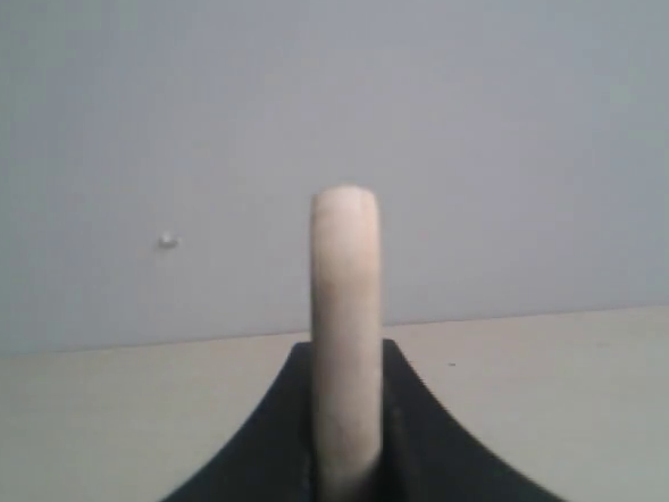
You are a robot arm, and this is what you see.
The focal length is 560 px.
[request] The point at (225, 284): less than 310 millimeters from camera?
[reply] No
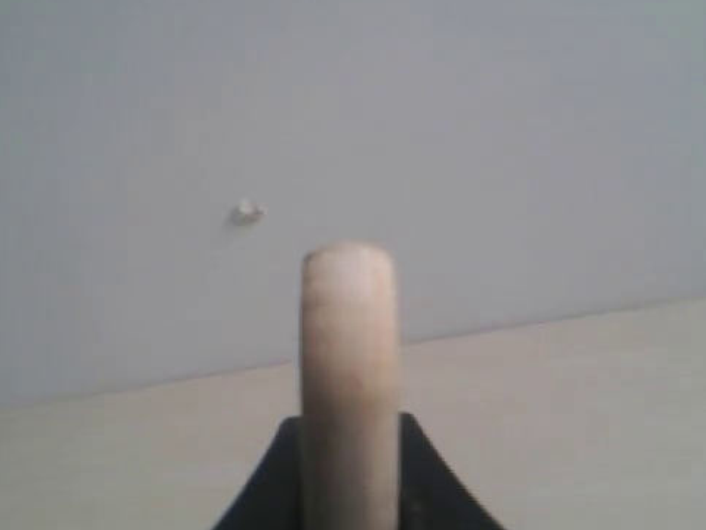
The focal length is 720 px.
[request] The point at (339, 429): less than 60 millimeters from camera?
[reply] No
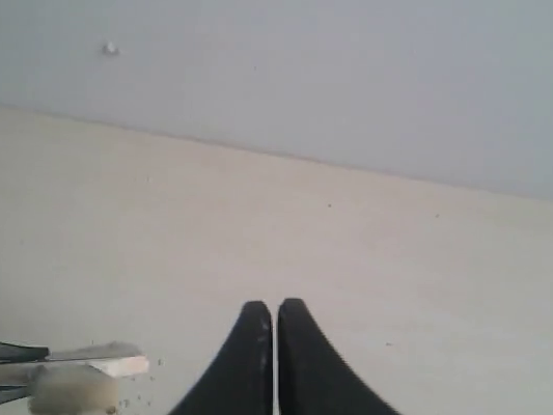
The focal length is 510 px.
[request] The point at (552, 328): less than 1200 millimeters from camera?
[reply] Yes
